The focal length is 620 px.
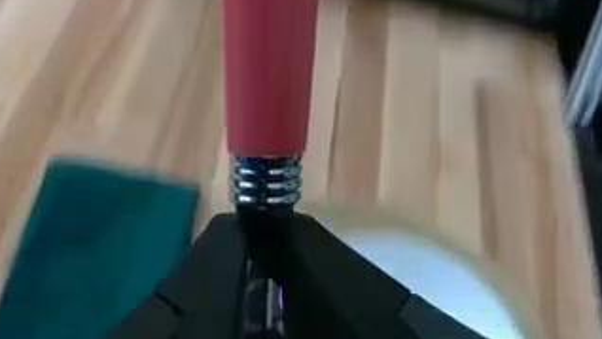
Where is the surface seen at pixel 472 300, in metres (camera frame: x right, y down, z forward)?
(0.108, 0.083, 0.417)

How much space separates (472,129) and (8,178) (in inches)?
15.95

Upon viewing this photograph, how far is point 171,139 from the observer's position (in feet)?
1.603

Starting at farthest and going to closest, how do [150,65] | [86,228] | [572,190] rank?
[572,190], [150,65], [86,228]

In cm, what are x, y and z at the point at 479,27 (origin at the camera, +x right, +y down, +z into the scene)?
(18.7, -15.2, 67.5)

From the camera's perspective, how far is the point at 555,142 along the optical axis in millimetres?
608

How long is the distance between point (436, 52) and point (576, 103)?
0.467 feet

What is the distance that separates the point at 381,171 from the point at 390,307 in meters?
0.460

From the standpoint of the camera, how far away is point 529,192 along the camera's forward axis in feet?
1.851

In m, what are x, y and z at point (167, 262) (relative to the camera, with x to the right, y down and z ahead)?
(-0.094, 0.064, 0.423)

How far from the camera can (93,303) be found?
392mm

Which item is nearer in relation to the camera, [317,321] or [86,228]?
[317,321]

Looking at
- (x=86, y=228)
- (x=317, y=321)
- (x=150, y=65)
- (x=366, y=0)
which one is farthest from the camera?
(x=366, y=0)

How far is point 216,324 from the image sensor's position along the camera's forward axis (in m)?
0.066

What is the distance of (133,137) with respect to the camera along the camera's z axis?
18.88 inches

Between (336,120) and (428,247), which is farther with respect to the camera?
(336,120)

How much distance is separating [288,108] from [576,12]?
2.145ft

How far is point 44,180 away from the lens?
1.396 ft

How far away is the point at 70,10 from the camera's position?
1.747 feet

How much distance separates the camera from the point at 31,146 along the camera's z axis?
0.448 meters

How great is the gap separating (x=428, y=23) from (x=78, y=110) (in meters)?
0.373

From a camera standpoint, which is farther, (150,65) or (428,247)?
(150,65)

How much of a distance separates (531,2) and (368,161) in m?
0.301
